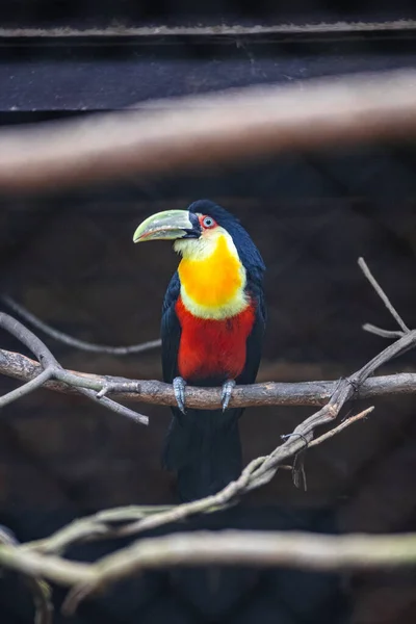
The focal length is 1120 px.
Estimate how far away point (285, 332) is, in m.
1.486
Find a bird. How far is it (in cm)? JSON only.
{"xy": [208, 337], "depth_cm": 130.1}
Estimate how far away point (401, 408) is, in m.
1.476
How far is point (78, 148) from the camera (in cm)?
61.8
